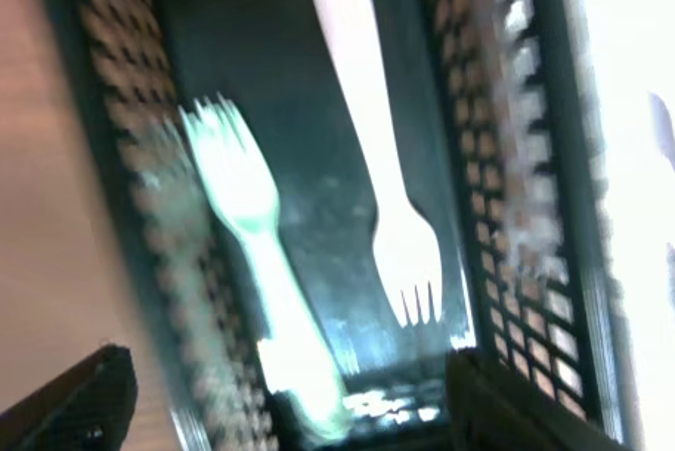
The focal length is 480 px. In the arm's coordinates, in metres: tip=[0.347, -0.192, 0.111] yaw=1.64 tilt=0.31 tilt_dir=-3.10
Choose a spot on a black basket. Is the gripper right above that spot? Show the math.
Black basket: at (510, 154)
Where the gripper would land: (278, 240)
Gap right in the image ≈ 0.074 m
Gap up in the image ≈ 0.041 m
Image right, in the arm's axes = (cos(yaw), sin(yaw)) = (cos(1.64), sin(1.64)) = (-0.069, 0.998)
Image up, in the arm's axes = (-sin(yaw), cos(yaw)) = (-0.998, -0.069)
Move = gap right * image right + gap up * image up = 0.074 * (-0.069, 0.998) + 0.041 * (-0.998, -0.069) = (-0.046, 0.071) m
Goal = tip + move = (0.347, -0.192) + (-0.046, 0.071) = (0.301, -0.121) m
Distance to move = sqrt((-0.046)^2 + 0.071^2) = 0.085 m
Lined up (within 0.02 m)? 0.085 >= 0.02, so no
